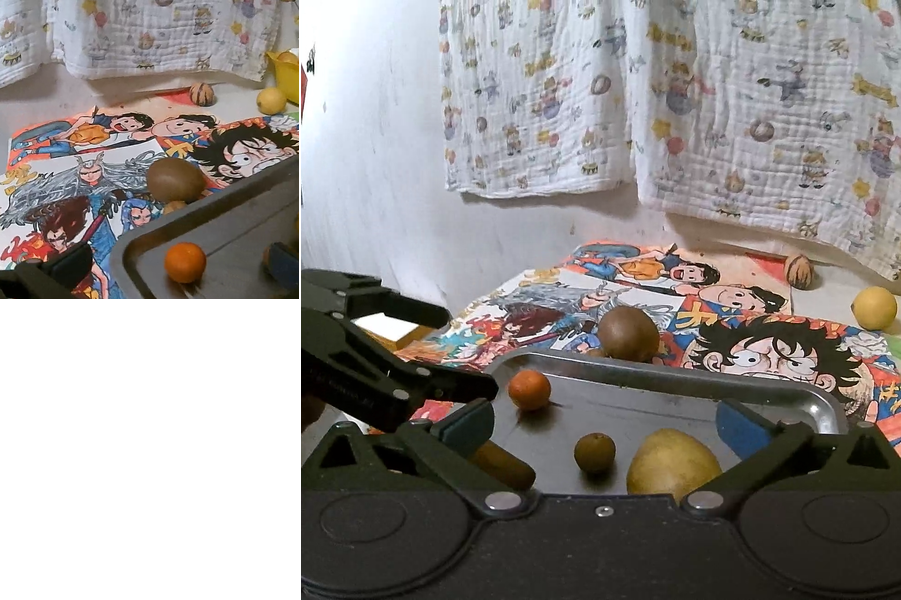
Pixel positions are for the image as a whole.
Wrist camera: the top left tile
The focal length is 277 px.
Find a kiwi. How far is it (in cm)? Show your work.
Position in the image: (176, 180)
Edges: (146, 180), (205, 179)
Size in the image = sqrt((205 - 146)^2 + (180 - 179)^2) = 59 px
Actual size ≈ 6.4 cm
Distance = focal length * actual size / size in the image = 277 * 6.4 / 59 = 30.0 cm
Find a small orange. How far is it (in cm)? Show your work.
Position in the image: (185, 262)
Edges: (183, 283), (187, 242)
Size in the image = sqrt((187 - 183)^2 + (283 - 242)^2) = 41 px
Actual size ≈ 3.3 cm
Distance = focal length * actual size / size in the image = 277 * 3.3 / 41 = 22.3 cm
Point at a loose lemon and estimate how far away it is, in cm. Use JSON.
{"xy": [271, 100], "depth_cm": 49.6}
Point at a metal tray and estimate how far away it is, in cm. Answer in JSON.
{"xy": [215, 202], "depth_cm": 28.4}
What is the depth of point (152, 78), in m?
0.517
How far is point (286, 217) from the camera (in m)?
0.281
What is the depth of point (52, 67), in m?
0.443
